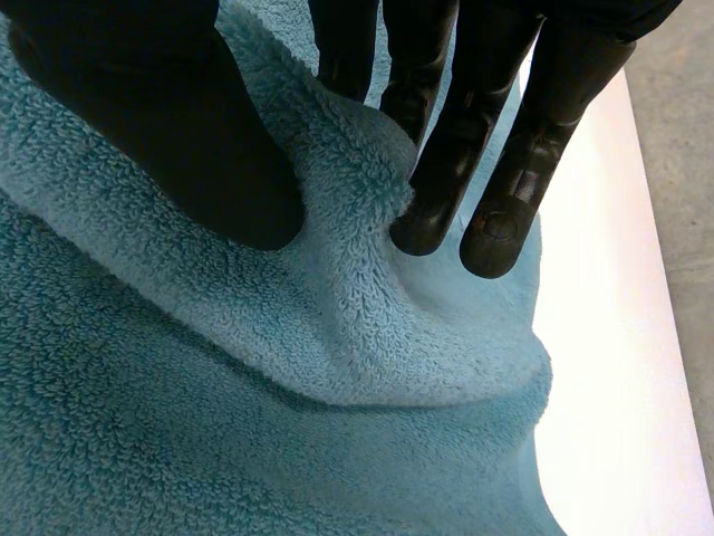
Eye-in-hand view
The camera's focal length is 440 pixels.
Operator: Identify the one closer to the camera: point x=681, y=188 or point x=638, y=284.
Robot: point x=638, y=284
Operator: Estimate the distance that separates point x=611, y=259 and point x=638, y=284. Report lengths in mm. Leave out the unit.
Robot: 61
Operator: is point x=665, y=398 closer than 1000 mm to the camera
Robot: Yep.
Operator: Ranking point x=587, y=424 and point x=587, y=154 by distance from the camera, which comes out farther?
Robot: point x=587, y=154
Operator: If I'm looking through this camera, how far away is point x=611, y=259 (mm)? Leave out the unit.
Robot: 437
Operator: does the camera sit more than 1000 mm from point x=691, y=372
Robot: Nope.
